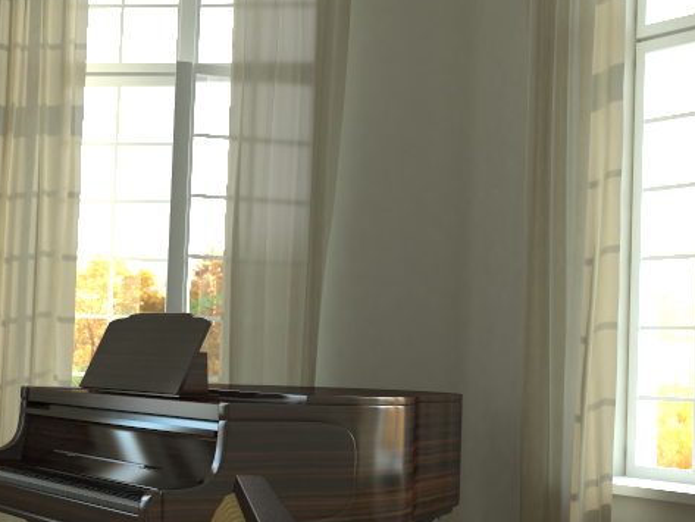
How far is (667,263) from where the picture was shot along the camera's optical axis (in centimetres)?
538

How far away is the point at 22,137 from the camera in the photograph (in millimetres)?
6084

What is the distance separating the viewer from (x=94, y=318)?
6.48m

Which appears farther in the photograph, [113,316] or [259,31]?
[113,316]

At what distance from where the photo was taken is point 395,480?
4168mm

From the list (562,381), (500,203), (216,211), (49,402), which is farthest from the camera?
(216,211)

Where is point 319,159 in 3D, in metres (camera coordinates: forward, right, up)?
(5.85, -0.13, 0.45)

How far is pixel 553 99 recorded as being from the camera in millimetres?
5283

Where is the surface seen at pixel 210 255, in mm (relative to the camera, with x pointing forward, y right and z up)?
(6200, -651, 27)

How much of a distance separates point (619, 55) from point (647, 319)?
1128mm

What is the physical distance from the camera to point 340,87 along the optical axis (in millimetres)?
5905

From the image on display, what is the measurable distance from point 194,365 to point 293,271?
1.78 metres

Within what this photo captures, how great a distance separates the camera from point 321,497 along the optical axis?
392 cm

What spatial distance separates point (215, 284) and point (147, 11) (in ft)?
4.83

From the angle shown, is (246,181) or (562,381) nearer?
(562,381)

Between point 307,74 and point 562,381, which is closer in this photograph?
point 562,381

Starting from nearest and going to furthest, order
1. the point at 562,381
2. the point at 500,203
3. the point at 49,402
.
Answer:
the point at 49,402, the point at 562,381, the point at 500,203

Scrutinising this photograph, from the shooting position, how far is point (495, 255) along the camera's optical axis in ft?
18.8

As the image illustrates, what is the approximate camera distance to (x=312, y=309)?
578cm

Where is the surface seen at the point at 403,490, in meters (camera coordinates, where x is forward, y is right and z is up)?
(4.22, 0.18, -0.74)

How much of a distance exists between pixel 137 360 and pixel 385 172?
1973mm

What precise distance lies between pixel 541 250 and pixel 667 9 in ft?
3.84

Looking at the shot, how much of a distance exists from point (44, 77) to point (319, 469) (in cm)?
298
